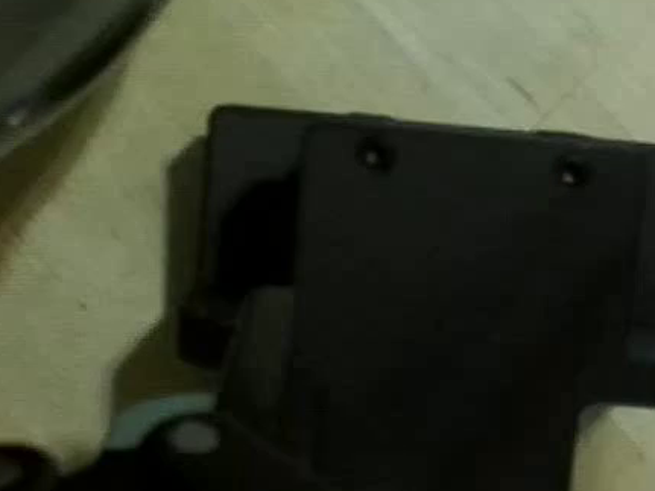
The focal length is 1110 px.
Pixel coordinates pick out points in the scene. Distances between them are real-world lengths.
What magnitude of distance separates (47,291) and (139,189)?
29mm

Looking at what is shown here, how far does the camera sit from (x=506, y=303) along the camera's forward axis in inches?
7.13

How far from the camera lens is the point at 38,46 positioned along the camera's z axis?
132 millimetres

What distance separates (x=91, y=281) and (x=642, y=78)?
128mm

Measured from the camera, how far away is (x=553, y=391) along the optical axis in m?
0.180

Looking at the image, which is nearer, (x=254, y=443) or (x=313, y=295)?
(x=254, y=443)

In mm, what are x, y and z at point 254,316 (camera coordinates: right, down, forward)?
(-9, 9, 145)

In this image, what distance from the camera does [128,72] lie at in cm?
24.4

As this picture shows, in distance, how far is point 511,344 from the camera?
0.593 feet

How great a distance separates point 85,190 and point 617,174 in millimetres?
118

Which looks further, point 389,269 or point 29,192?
point 29,192

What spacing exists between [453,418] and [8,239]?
0.368 ft

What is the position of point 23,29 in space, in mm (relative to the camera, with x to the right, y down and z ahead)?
(-63, -45, 236)

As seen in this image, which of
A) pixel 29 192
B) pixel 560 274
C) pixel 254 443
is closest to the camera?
pixel 254 443

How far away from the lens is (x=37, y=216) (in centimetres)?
24.3

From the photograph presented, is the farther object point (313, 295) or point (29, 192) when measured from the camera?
point (29, 192)

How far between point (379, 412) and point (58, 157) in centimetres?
10.2

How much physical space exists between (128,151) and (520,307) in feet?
0.335

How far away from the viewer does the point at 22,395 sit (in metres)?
0.242

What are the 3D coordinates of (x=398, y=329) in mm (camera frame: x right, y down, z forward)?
(12, 14, 183)

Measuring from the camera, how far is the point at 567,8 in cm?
24.4

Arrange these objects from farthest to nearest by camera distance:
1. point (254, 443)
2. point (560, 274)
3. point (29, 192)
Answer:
point (29, 192), point (560, 274), point (254, 443)

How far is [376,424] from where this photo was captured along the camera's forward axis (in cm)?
18.2
